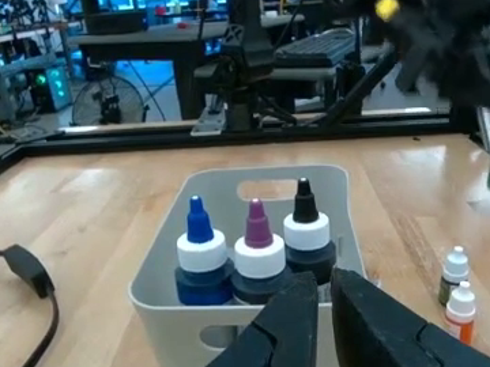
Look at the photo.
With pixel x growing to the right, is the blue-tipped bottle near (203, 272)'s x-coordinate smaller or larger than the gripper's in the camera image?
Smaller
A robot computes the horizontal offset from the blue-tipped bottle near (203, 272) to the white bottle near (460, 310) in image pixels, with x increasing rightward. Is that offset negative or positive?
Positive
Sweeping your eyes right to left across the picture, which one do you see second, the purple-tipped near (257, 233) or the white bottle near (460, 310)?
The purple-tipped
